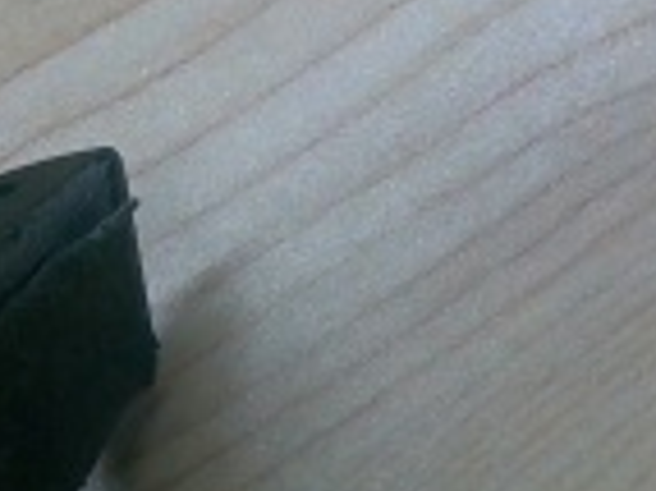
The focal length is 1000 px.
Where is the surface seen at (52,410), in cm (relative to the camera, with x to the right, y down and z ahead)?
(-1.9, 1.2, 7.7)

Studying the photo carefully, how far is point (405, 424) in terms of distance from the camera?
0.095 meters

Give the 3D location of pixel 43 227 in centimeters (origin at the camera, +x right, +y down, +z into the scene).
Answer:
(-1.9, -0.1, 7.6)

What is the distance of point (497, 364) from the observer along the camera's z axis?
0.095 m

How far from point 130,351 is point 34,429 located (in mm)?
17

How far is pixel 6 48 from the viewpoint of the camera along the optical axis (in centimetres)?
11.9

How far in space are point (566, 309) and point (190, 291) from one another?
3.7 cm

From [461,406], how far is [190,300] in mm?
29

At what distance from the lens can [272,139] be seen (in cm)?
10.9

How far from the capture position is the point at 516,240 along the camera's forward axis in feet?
0.325

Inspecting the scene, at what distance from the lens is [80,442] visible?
81mm

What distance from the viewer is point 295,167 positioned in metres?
0.107

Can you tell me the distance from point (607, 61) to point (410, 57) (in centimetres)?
2.2

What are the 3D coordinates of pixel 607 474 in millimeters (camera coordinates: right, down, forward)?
(26, 21, 89)

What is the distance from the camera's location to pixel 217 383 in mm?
100

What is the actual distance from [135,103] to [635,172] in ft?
0.177

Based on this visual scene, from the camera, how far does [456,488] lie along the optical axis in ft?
0.301

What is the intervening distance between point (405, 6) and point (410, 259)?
0.099 feet
